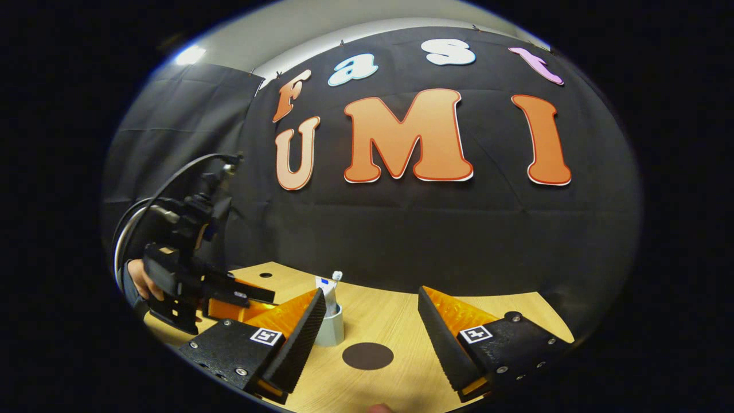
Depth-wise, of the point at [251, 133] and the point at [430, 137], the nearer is the point at [430, 137].
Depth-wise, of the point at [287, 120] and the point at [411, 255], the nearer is the point at [411, 255].
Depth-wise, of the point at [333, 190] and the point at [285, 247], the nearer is the point at [333, 190].
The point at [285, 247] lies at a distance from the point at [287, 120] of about 23.4 inches.
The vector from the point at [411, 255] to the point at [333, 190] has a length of 12.0 inches.
